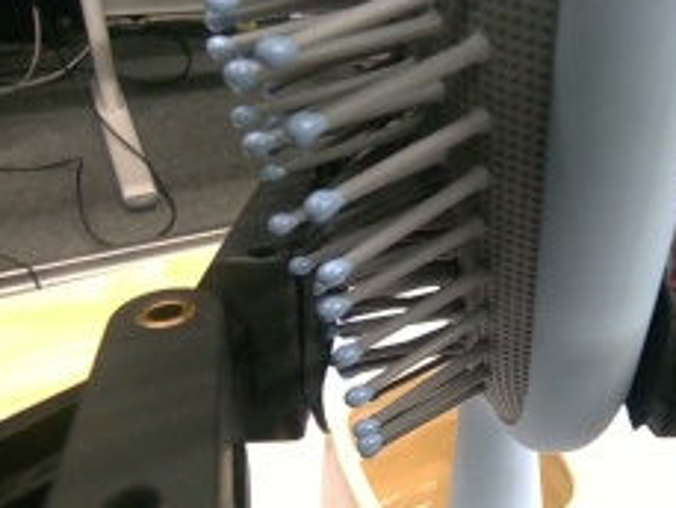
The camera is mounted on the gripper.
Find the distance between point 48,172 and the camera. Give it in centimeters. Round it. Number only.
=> 145
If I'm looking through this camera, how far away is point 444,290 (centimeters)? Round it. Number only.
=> 8
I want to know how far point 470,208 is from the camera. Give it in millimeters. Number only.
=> 77
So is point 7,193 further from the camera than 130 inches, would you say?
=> No.
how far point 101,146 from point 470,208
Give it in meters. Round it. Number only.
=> 1.56
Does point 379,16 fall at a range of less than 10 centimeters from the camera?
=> Yes.
